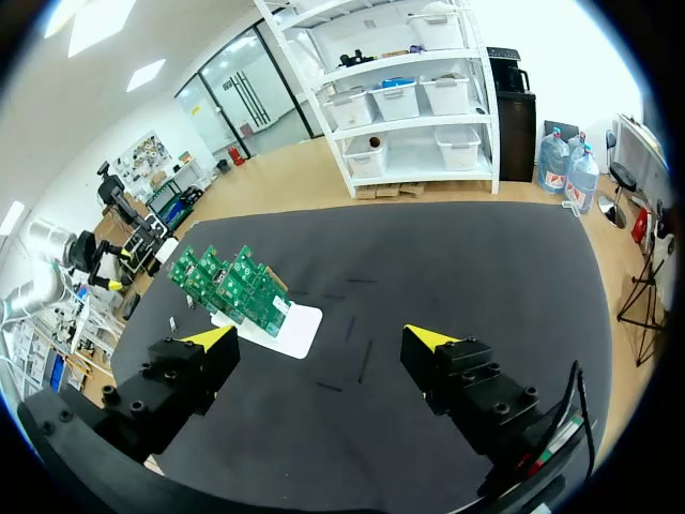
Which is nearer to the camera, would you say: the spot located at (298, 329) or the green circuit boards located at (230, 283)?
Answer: The green circuit boards
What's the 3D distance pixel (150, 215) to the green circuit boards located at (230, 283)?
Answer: 365 cm
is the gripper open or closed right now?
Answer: The gripper is open, with a wide gap between its two jaws.
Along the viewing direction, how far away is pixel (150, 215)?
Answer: 269 cm
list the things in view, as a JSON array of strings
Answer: ["black gripper jaws with yellow tips", "dark grey table", "green circuit boards", "white base plate", "robot arm", "white shelving unit", "white plastic bins", "large water bottles", "stool", "glass door", "ceiling lights"]
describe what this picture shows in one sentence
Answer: A fisheye view past two black gripper jaws with yellow tips shows a dark grey table holding green circuit boards on a white base, with a robot arm at left and white shelves of plastic bins behind.
